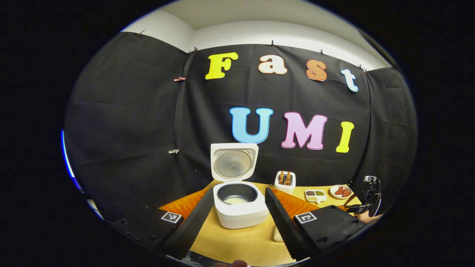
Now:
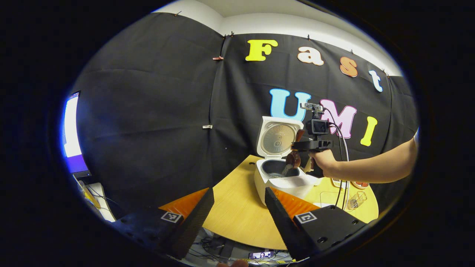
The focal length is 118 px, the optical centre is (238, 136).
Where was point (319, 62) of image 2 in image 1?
[282, 70]
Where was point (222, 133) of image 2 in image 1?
[189, 157]
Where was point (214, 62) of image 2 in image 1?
[176, 84]
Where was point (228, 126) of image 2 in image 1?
[194, 149]
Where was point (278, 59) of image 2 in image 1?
[238, 73]
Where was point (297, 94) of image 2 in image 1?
[258, 110]
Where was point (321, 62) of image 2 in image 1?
[284, 70]
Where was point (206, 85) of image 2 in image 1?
[168, 109]
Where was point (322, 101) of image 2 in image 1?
[286, 114]
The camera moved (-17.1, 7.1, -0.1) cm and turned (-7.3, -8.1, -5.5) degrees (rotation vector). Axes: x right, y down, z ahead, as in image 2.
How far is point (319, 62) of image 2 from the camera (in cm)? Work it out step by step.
Match in image 1: (282, 70)
Lens distortion: too large to triangulate
Depth by eye ≈ 63.4 cm
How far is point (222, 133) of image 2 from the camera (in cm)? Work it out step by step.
Match in image 1: (189, 157)
Lens distortion: too large to triangulate
Depth by eye ≈ 107.9 cm
